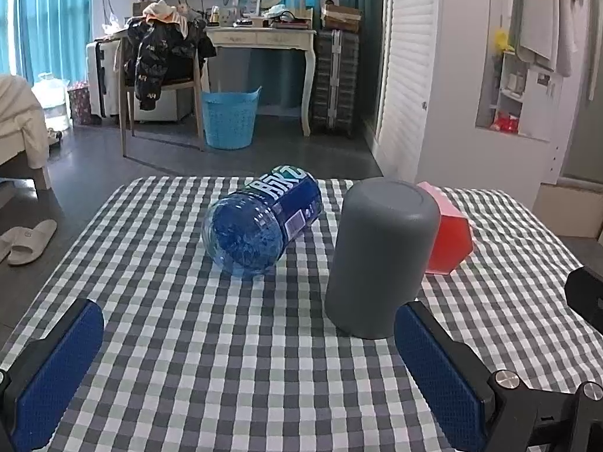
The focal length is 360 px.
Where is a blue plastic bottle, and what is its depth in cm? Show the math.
Location: (252, 224)
Edge pixels: (244, 186), (282, 252)
Span in the image = √((282 - 244)² + (252 - 186)²) = 76 px
Physical span ≈ 6.3 cm
Depth = focal length · physical span / span in the image = 360 · 6.3 / 76 = 29.8 cm
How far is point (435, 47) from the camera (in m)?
1.018
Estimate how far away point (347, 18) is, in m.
2.037
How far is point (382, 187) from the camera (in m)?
0.232
